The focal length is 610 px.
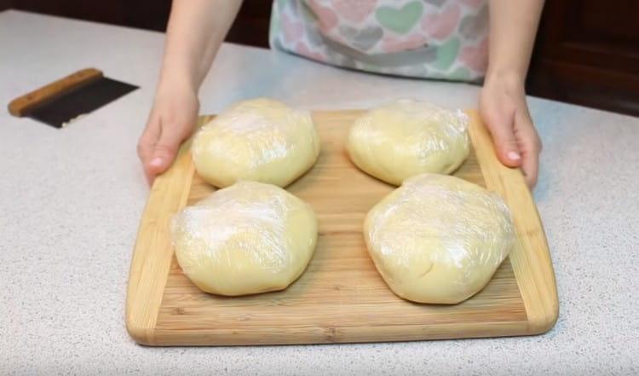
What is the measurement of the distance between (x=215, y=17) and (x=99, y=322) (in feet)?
2.01

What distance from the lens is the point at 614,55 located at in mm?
1714

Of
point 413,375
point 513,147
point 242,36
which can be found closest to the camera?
point 413,375

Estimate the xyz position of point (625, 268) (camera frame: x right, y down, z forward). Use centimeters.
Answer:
(37, 10, 75)

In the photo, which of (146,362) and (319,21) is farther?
(319,21)

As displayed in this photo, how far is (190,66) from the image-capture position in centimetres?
105

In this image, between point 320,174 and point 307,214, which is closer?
point 307,214

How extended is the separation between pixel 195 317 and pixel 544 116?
0.74 m

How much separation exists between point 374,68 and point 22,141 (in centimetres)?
68

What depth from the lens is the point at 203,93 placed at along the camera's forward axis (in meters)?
1.22

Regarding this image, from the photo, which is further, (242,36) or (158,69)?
(242,36)

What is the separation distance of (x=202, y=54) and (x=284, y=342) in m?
0.61

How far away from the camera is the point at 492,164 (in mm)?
892

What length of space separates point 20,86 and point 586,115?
113cm

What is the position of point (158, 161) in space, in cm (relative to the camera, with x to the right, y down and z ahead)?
(-24, -4, 90)

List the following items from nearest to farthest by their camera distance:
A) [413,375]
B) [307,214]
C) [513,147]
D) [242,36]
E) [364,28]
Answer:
[413,375] → [307,214] → [513,147] → [364,28] → [242,36]

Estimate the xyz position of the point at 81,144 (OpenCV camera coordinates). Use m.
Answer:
(-0.42, -0.08, 1.08)

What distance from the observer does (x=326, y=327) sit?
2.16 feet

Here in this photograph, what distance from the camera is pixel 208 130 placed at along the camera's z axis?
35.3 inches

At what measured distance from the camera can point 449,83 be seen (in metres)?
1.22

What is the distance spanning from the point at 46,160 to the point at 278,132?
1.46ft

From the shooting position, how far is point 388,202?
760mm

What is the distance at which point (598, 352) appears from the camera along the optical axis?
65 cm
